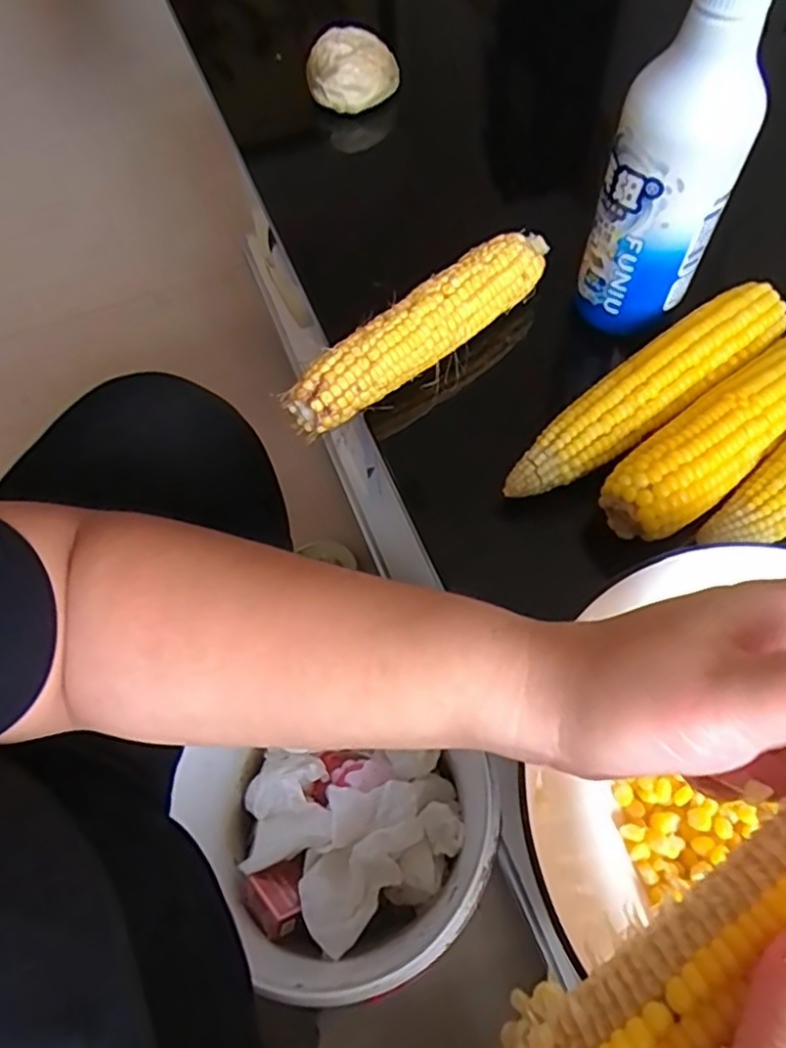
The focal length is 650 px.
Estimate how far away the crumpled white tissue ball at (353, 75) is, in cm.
53.9
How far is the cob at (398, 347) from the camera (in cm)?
39.8
